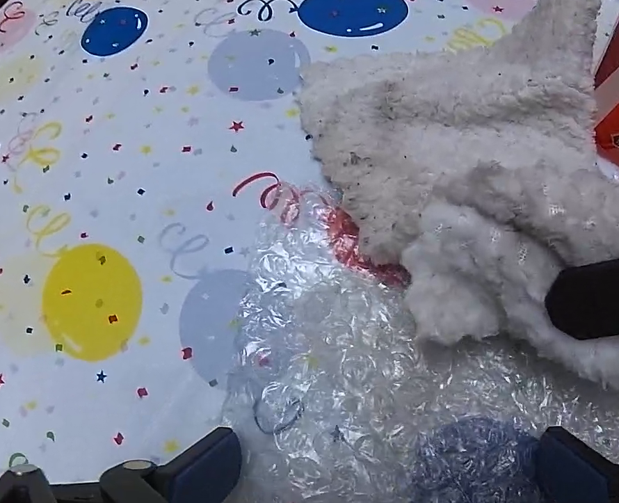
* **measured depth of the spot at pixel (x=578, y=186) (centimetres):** 11.2
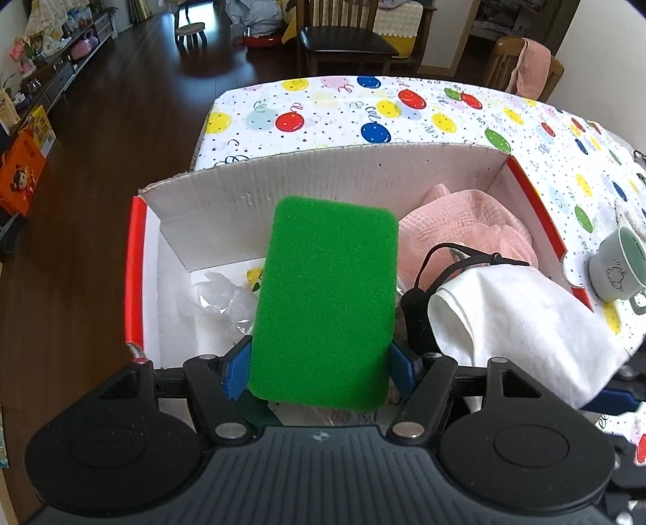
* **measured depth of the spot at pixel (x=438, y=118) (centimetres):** 37.2
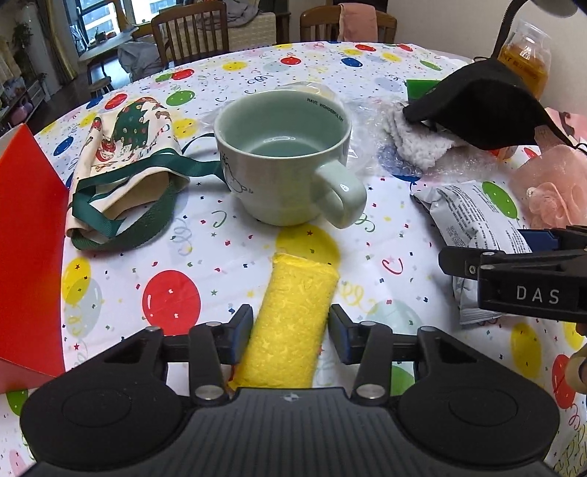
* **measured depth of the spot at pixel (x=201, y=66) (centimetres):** 40.3
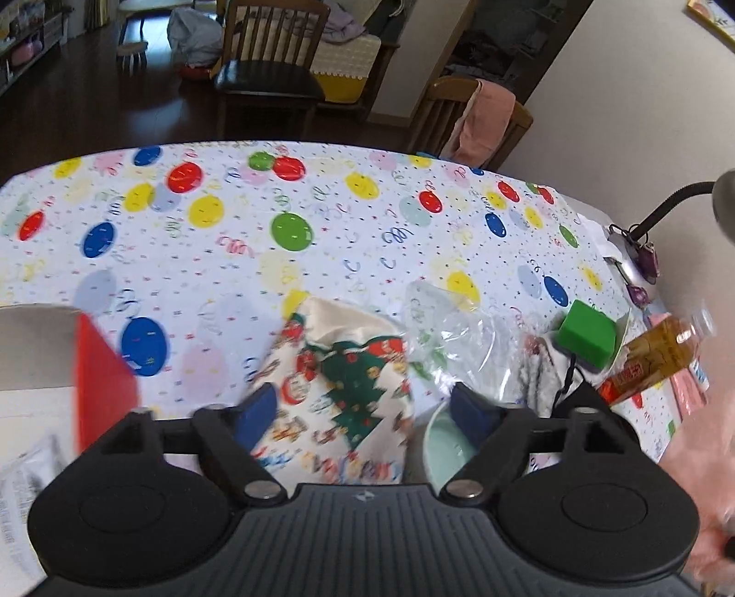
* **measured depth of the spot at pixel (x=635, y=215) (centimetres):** 67.6
